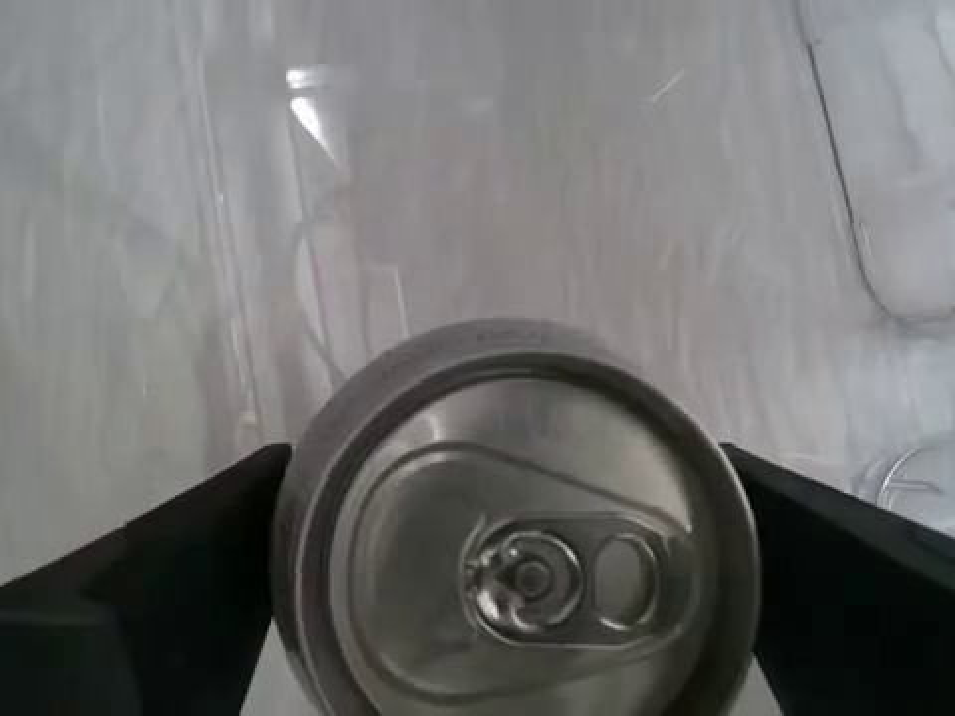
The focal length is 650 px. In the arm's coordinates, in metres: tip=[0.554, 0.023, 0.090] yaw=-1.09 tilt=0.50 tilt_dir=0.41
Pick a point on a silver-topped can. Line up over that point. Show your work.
Silver-topped can: pixel (516, 575)
Spot straight below the gripper: (506, 470)
Offset right in the picture ≈ -0.004 m
Offset up in the picture ≈ -0.012 m
Picture right, in the arm's axes = (cos(yaw), sin(yaw)) = (cos(-1.09), sin(-1.09)) = (0.462, -0.887)
Picture up, in the arm's axes = (-sin(yaw), cos(yaw)) = (0.887, 0.462)
Move = offset right × picture right + offset up × picture up = -0.004 × (0.462, -0.887) + (-0.012) × (0.887, 0.462) = (-0.012, -0.002) m
Target = tip + move = (0.554, 0.023) + (-0.012, -0.002) = (0.542, 0.021) m
Length of the move = √((-0.012)² + (-0.002)²) = 0.012 m
Already lined up (within 0.02 m)? 0.012 < 0.02, so yes
